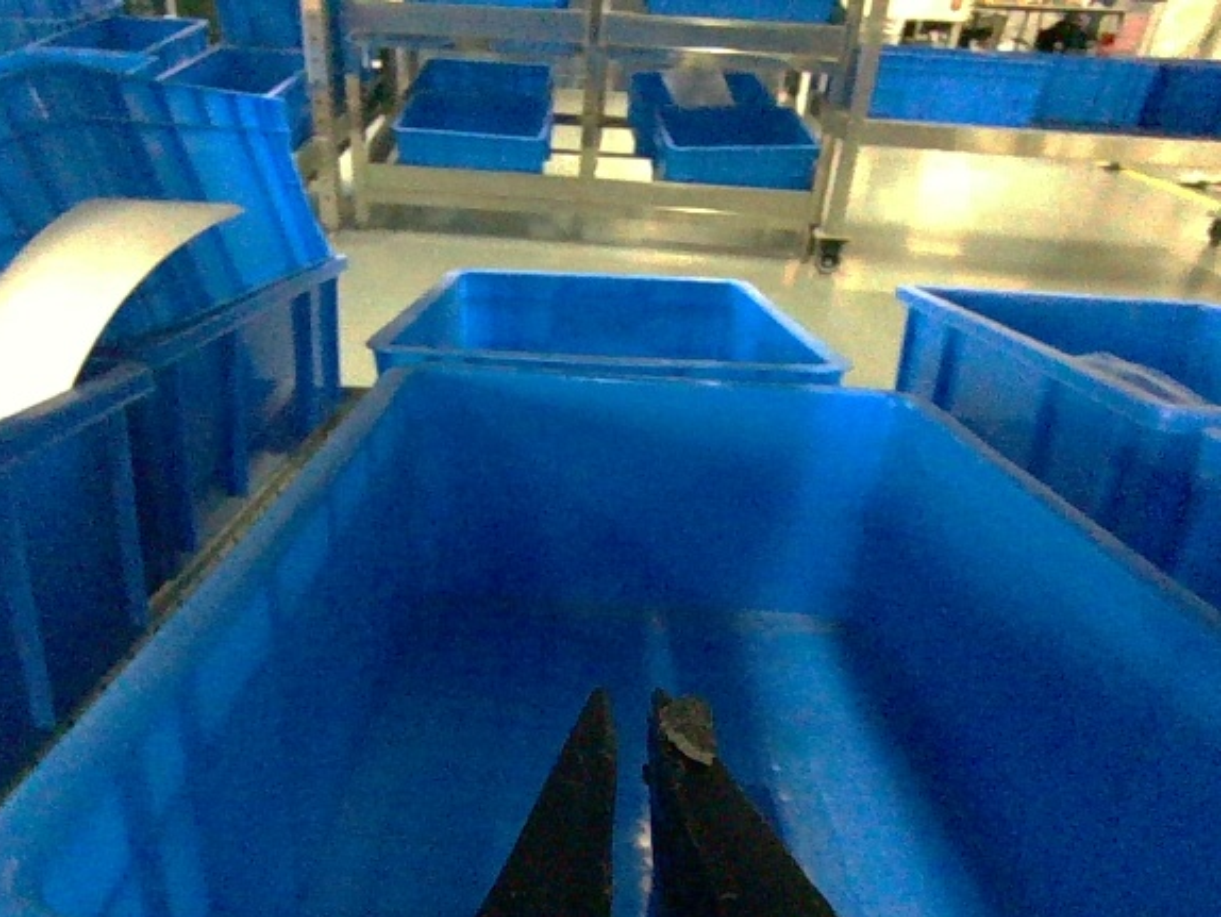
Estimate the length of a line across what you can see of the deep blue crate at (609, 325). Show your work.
Real span ~ 31.7 cm
Edges: (395, 320), (803, 331)
Apparent span = sqrt((803 - 395)**2 + (331 - 320)**2) = 408 px
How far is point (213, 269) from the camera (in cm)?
62.5
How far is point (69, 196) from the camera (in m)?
0.519
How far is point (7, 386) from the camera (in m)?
0.457
